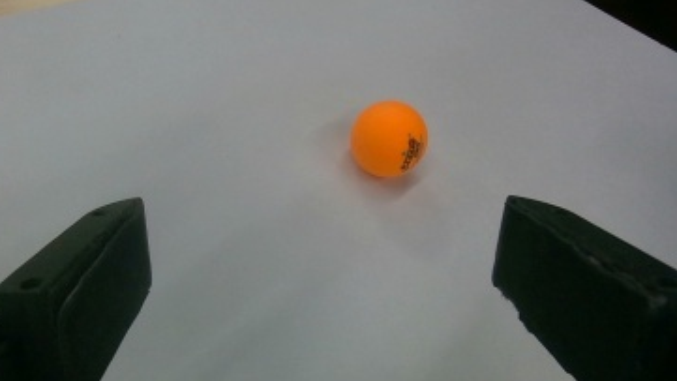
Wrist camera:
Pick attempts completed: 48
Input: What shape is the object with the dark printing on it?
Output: It is round, like a sphere.
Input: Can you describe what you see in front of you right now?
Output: I see an orange ball with dark printing on it, resting on a plain, pale surface. My two dark gripper fingers show at the left and right edges of the view. There is also a dark patch in the top right corner.
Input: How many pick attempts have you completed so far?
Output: 48 pick attempts.
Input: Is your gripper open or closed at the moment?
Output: It's open.
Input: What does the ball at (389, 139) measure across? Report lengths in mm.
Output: 38
